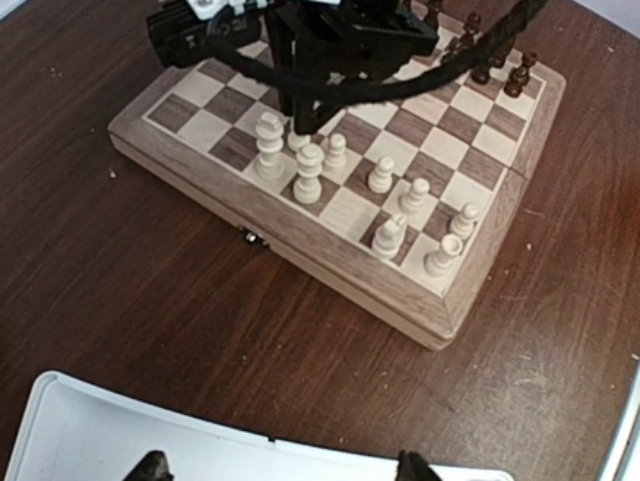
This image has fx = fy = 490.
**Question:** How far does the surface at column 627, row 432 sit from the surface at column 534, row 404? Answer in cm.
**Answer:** 8.2 cm

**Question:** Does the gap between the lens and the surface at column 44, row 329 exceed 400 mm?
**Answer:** No

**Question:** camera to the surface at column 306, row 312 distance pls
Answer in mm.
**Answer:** 313 mm

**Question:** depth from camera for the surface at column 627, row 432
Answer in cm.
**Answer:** 28.5 cm

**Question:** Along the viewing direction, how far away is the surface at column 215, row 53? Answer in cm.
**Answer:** 22.2 cm

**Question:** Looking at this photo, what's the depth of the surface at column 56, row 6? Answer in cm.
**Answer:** 44.6 cm

